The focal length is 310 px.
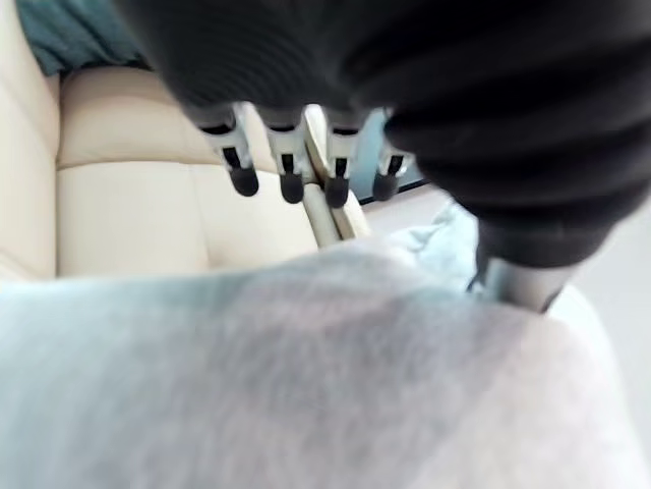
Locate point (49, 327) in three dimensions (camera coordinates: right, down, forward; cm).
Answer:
(-8.7, 2.2, 9.3)

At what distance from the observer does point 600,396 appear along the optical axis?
7.5 centimetres

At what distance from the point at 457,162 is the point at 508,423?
2.32 inches

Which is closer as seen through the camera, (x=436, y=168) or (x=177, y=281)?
(x=436, y=168)

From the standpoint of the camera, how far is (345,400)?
0.076 meters

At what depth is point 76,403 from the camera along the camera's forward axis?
3.17 inches

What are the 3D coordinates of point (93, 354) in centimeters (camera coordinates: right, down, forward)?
(-6.9, 2.8, 8.8)

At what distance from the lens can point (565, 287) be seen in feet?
0.307

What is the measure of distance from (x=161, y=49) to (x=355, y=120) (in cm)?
7.5

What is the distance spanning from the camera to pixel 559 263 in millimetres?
73

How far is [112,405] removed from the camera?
3.14 inches

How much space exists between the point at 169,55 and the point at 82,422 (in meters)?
0.090

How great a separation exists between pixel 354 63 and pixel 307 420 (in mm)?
77

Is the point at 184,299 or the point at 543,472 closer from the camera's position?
the point at 543,472

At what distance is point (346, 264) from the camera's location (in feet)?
0.351

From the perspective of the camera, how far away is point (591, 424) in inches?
2.81

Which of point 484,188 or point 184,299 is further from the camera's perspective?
point 184,299

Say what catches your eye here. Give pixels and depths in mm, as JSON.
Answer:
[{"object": "grey cushion", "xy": [305, 377], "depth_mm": 81}]
